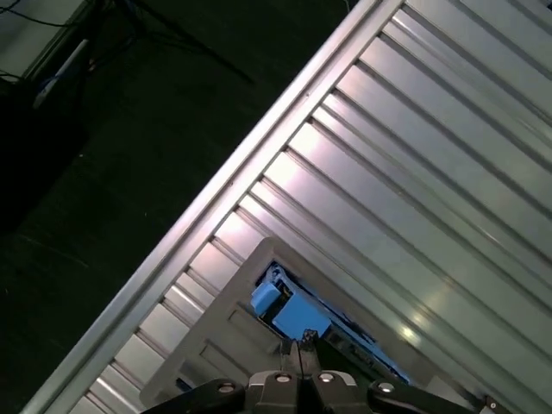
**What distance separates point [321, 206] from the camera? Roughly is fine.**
35 centimeters.

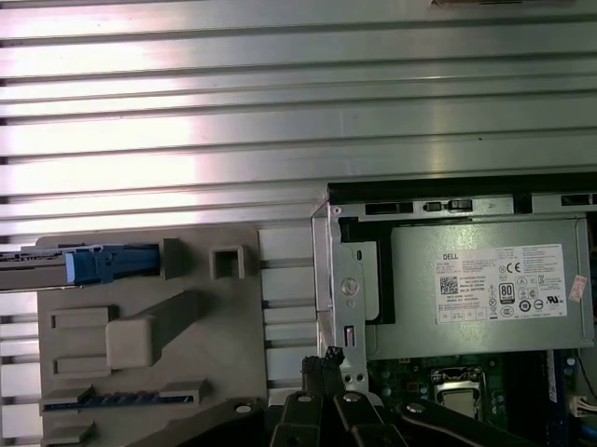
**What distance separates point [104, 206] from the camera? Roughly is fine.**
37 centimeters.

